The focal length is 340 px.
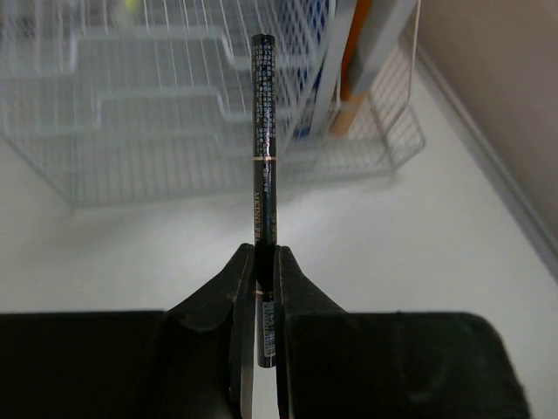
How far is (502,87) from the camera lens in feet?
1.600

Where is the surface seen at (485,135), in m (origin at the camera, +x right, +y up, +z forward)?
(0.318, 0.123, 0.528)

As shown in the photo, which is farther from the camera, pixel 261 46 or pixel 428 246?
pixel 428 246

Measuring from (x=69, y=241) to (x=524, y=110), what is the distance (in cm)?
60.1

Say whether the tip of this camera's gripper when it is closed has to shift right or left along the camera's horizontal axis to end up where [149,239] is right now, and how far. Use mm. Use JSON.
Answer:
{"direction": "left", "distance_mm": 139}

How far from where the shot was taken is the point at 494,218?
474 millimetres

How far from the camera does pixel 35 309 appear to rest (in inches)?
12.90

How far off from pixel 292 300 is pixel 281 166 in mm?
360

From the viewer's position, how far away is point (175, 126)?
428mm

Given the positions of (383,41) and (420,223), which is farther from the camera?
(420,223)

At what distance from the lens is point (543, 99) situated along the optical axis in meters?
0.448

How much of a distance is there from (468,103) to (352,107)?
26.0 centimetres

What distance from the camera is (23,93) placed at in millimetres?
403

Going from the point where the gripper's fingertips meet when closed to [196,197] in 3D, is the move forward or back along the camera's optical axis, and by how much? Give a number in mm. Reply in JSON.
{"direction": "forward", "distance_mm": 250}

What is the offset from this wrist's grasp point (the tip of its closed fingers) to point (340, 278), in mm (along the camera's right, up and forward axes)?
(75, -59, 249)

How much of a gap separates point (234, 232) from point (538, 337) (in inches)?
15.66

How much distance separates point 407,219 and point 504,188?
0.179 metres

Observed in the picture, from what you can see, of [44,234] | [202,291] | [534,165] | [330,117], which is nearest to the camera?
[202,291]

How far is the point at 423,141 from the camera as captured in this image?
417 millimetres

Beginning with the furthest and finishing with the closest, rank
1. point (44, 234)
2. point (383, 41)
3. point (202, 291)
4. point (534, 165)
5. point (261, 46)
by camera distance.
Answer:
point (534, 165), point (44, 234), point (383, 41), point (261, 46), point (202, 291)

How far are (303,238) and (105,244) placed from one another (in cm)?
21.9

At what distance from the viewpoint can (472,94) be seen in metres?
0.530

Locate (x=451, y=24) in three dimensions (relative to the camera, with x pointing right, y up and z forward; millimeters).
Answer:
(263, 293, 523)

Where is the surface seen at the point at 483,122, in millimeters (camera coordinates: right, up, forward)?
(317, 144, 530)

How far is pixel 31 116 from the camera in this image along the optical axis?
0.396 meters

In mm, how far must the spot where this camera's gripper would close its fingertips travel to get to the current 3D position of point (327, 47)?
233

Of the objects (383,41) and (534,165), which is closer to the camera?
(383,41)
